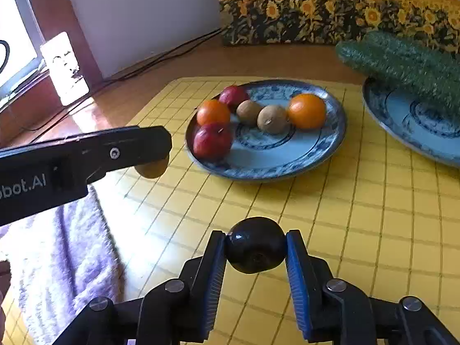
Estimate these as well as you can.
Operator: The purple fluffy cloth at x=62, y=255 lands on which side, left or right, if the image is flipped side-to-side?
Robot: right
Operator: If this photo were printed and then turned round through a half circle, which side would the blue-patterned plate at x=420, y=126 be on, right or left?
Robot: left
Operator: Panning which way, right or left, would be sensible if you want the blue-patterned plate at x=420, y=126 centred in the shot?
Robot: right
